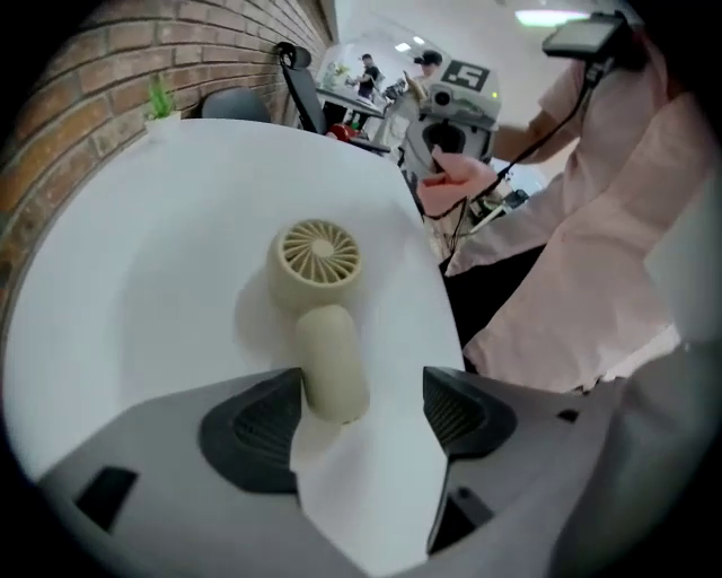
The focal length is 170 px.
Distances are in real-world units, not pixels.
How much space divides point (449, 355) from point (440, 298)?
0.237ft

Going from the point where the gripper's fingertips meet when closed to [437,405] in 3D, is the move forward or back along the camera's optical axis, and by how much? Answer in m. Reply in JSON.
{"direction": "back", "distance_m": 0.041}

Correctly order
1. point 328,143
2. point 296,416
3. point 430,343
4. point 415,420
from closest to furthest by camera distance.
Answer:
point 296,416
point 415,420
point 430,343
point 328,143

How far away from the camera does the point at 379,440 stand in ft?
0.350

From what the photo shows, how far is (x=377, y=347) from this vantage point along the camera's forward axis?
14.5cm

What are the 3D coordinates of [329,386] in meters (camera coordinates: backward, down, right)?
(-0.095, 0.062, -0.020)

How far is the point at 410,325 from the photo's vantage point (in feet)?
0.561

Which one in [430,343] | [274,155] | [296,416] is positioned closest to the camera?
[296,416]

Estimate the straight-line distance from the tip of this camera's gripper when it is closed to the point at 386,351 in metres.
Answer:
0.040

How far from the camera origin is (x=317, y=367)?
96mm

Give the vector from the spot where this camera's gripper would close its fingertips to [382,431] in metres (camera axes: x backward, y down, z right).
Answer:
(-0.002, 0.064, 0.008)

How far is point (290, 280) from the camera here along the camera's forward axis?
9.6 cm

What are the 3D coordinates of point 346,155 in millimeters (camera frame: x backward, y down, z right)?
(-292, -265, -32)

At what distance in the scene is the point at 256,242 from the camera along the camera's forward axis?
141mm

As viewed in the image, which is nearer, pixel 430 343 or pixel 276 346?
pixel 276 346

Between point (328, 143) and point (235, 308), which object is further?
point (328, 143)

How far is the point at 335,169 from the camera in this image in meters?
0.249

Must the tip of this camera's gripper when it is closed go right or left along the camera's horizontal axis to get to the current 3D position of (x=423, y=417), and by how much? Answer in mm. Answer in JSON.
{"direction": "right", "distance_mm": 49}

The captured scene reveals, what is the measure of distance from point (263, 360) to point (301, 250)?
0.274ft

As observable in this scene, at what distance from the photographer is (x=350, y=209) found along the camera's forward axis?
0.706 feet

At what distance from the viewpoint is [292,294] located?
3.97 inches

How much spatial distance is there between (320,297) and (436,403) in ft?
0.284

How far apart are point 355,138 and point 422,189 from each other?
0.931 metres

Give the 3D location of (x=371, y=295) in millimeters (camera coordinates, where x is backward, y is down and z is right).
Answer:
(-168, 9, 9)

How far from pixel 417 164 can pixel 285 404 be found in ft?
0.714

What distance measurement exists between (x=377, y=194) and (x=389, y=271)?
0.152 m

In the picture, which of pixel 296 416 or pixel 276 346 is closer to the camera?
pixel 296 416
